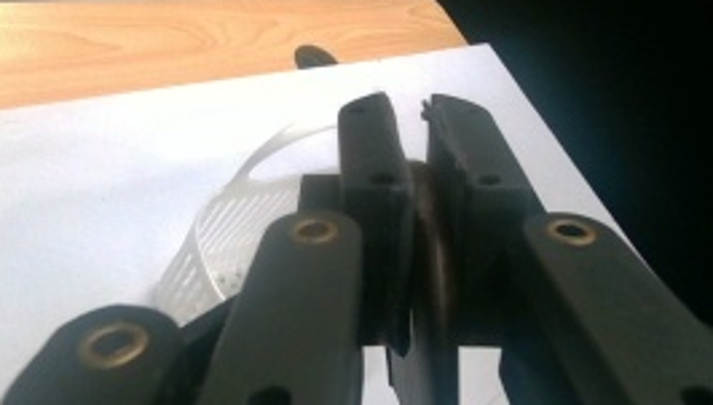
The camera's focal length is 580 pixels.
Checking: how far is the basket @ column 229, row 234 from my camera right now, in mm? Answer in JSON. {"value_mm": 330}
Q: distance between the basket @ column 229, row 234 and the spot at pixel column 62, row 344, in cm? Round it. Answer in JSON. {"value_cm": 27}
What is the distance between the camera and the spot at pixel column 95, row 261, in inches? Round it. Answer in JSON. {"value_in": 12}
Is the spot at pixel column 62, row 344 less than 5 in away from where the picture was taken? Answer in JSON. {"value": true}
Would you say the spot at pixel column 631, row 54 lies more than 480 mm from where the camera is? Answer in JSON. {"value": true}
